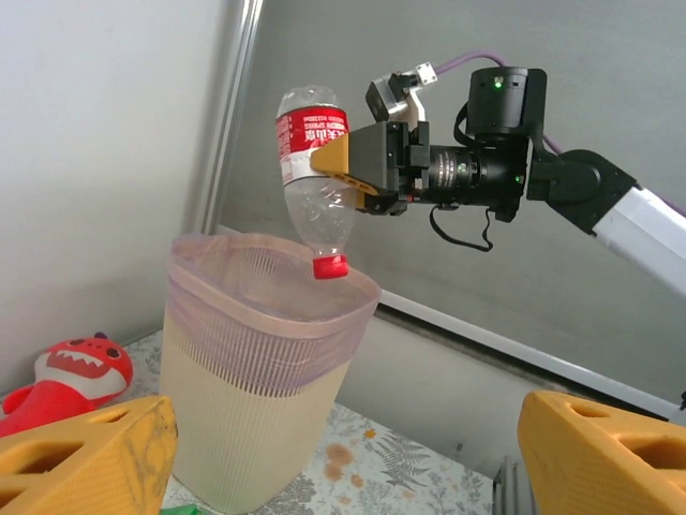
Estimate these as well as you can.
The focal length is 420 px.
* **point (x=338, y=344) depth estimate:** 19.6 inches
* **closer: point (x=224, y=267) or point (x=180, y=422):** point (x=180, y=422)
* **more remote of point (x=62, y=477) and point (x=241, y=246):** point (x=241, y=246)
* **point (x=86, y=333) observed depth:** 30.5 inches
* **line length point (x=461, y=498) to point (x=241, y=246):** 21.0 inches
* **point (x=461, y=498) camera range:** 26.5 inches
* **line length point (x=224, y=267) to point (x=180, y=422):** 8.7 inches
